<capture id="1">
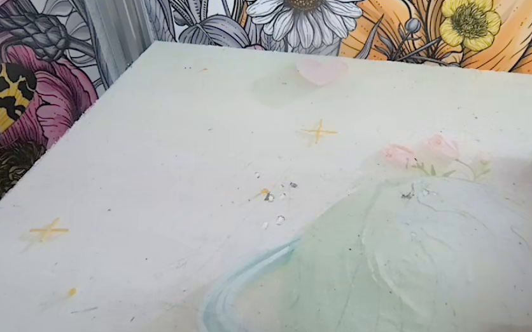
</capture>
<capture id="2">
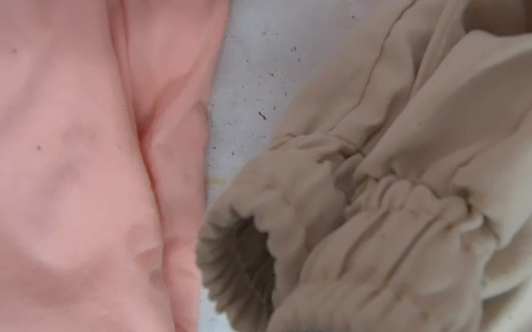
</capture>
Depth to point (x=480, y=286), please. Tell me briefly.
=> 75 mm.
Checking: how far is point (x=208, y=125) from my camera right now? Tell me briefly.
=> I'd estimate 214 mm.
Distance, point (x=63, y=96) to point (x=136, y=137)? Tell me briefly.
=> They're about 30 mm apart.
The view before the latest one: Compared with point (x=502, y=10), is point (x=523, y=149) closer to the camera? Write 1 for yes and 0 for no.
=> 1
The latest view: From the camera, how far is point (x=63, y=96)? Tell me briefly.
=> It's about 187 mm away.
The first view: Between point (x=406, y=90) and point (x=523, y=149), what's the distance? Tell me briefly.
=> It's about 117 mm.
